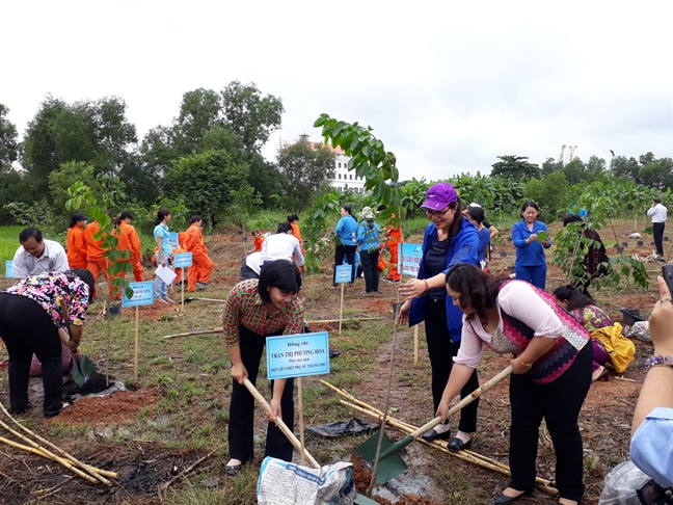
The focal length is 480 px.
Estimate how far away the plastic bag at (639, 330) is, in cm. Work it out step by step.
Opposite edges: (623, 332), (649, 332)
True size ≈ 32.4 cm
Size in pixels = 649 - 623 = 26 px
Distance = focal length · true size / size in pixels = 480 · 32.4 / 26 = 598.2 cm
